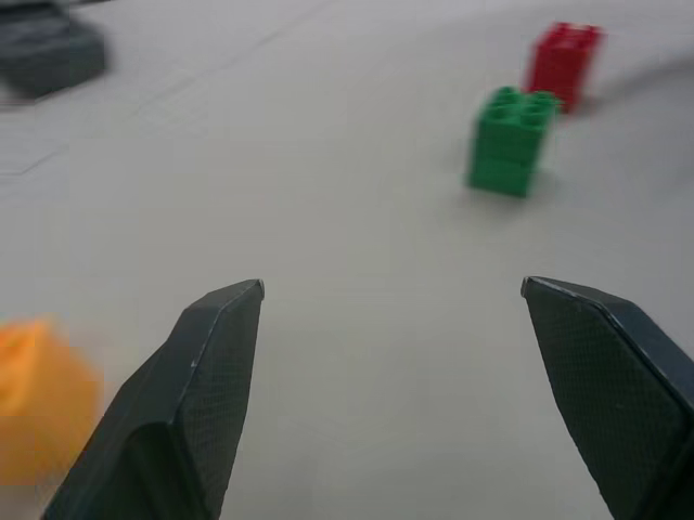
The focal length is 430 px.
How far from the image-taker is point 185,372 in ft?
0.202

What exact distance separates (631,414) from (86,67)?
17.26 inches

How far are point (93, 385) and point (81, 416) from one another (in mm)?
11

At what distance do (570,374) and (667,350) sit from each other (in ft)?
0.062

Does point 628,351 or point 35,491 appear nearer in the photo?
point 628,351

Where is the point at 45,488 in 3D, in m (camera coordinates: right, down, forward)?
(-0.087, 0.065, 0.121)

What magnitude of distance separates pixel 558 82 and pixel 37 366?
28.4 cm

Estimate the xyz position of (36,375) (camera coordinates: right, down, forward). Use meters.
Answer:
(-0.087, 0.032, 0.118)

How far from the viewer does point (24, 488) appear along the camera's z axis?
122 millimetres

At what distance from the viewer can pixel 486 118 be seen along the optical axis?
0.196 metres

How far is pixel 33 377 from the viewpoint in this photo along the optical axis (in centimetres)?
11.7

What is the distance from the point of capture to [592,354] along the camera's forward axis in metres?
0.073

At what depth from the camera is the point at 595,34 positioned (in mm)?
251

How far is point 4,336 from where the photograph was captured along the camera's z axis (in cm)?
12.3

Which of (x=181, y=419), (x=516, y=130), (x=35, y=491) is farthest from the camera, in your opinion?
(x=516, y=130)

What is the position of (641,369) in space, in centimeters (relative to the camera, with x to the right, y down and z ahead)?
(4.4, 1.6, 6.3)

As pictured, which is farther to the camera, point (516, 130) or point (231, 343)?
point (516, 130)

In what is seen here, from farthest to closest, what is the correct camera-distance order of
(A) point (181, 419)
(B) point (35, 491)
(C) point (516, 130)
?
1. (C) point (516, 130)
2. (B) point (35, 491)
3. (A) point (181, 419)

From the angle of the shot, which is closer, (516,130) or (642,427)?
(642,427)

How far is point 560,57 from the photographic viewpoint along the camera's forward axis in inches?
9.59

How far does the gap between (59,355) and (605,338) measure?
14.4 centimetres

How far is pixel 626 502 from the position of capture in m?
0.065
